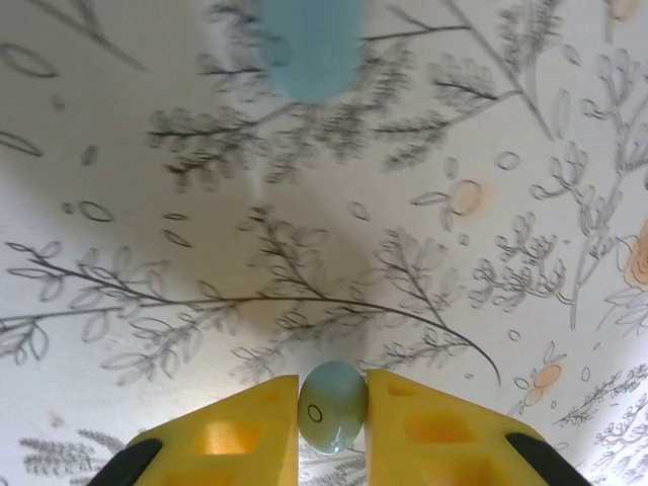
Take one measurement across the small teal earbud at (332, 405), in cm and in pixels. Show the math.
Actual span ≈ 2.0 cm
Opposite edges: (332, 360), (332, 453)
Apparent span = 453 - 360 = 93 px
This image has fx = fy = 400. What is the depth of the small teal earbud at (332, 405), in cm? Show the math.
Distance = focal length * actual span / apparent span = 400 * 2.0 / 93 = 8.6 cm
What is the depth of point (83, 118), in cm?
6.1
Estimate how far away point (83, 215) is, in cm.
6.7
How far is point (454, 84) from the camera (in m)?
0.08
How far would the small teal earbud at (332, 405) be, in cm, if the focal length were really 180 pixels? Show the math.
Distance = focal length * actual span / apparent span = 180 * 2.0 / 93 = 3.9 cm
